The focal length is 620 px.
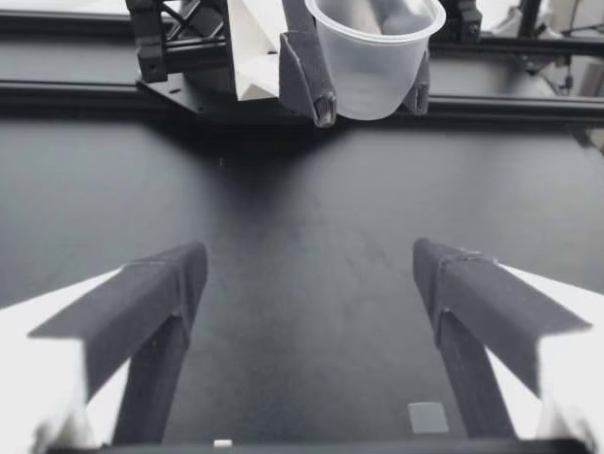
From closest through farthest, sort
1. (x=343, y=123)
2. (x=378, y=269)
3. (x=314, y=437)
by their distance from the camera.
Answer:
(x=314, y=437)
(x=378, y=269)
(x=343, y=123)

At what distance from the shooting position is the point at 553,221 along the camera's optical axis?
1.495 ft

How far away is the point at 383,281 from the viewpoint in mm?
401

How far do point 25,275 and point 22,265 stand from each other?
0.035ft

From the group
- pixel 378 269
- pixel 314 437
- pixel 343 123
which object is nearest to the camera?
pixel 314 437

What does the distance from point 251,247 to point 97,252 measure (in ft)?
0.33

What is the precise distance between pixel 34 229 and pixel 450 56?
1.538ft

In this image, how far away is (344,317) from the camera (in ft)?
1.23

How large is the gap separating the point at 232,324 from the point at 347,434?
0.317 ft

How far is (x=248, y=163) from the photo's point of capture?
0.50 meters

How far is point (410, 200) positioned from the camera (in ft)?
1.54

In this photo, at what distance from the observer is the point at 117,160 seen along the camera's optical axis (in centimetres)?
49.5

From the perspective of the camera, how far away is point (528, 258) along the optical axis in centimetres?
42.3

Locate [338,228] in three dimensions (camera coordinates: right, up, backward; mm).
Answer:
(26, -1, -441)

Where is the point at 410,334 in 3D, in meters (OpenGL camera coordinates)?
(0.065, -0.064, -0.368)

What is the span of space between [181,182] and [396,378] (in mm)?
229

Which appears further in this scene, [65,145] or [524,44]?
[524,44]

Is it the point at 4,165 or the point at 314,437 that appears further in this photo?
the point at 4,165

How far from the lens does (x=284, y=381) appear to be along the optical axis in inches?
13.31

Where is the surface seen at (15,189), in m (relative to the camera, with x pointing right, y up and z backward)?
(-0.211, 0.028, -0.462)

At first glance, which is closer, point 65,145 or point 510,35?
point 65,145

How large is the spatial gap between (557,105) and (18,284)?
47.5 cm

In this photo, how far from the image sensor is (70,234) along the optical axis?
426mm
